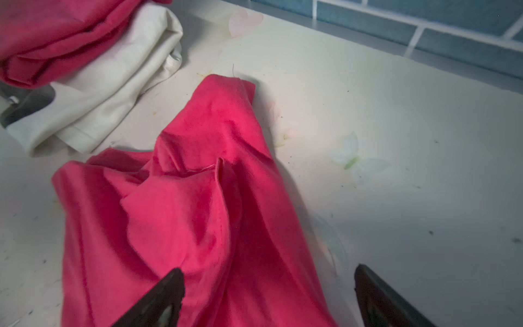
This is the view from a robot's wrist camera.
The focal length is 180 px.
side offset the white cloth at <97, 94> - left by 19 cm
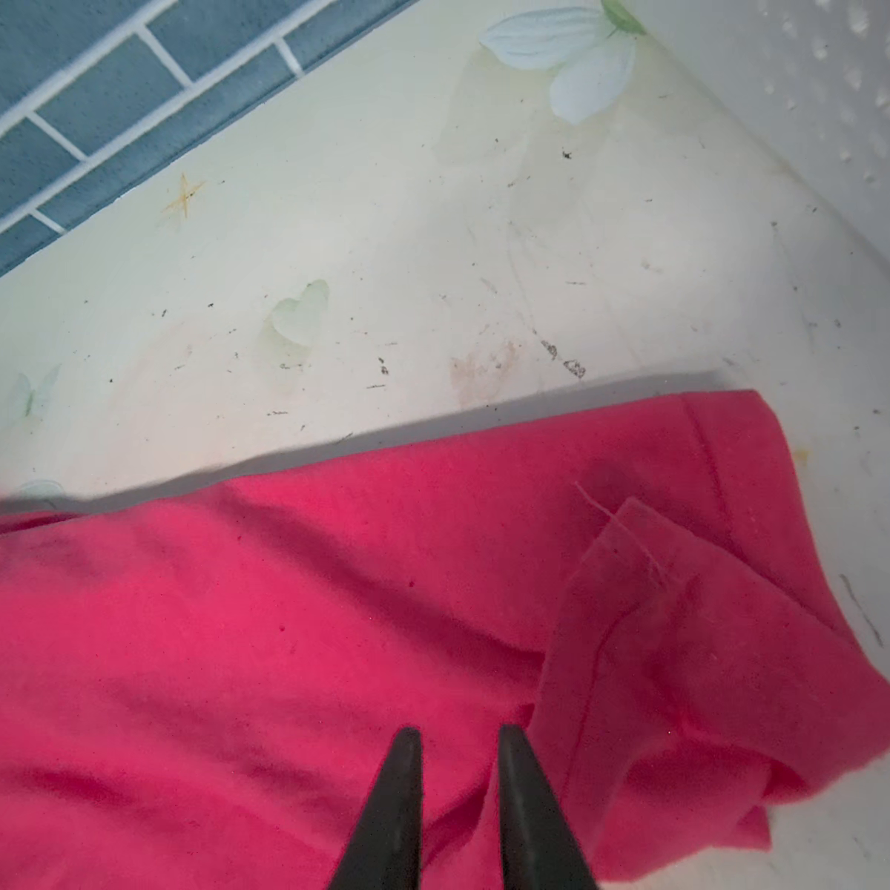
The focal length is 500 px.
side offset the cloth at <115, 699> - left by 13 cm
